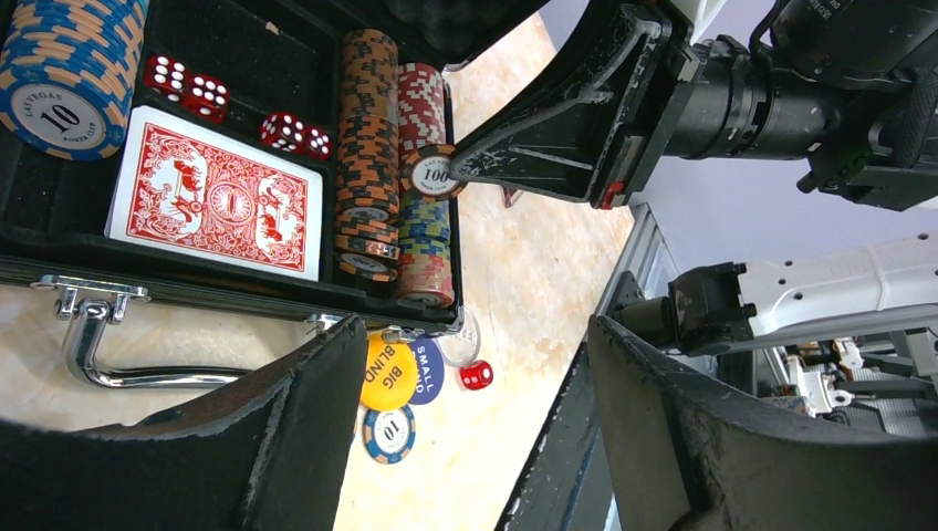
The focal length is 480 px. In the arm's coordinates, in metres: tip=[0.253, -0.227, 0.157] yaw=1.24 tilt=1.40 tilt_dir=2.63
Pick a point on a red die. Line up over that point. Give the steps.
Red die: at (164, 76)
Spot straight below the gripper: (267, 393)
Offset right in the picture ≈ -0.090 m
Offset up in the picture ≈ 0.123 m
Picture right, in the arm's axes = (cos(yaw), sin(yaw)) = (cos(1.24), sin(1.24)) = (0.325, 0.946)
Picture up, in the arm's axes = (-sin(yaw), cos(yaw)) = (-0.946, 0.325)
Move = offset right × picture right + offset up × picture up = -0.090 × (0.325, 0.946) + 0.123 × (-0.946, 0.325) = (-0.146, -0.045) m
Target = tip + move = (0.253, -0.227) + (-0.146, -0.045) = (0.107, -0.272) m
Length of the move = √((-0.146)² + (-0.045)²) = 0.153 m
Lined up before moving (within 0.02 m)? 0.153 ≥ 0.02, so no
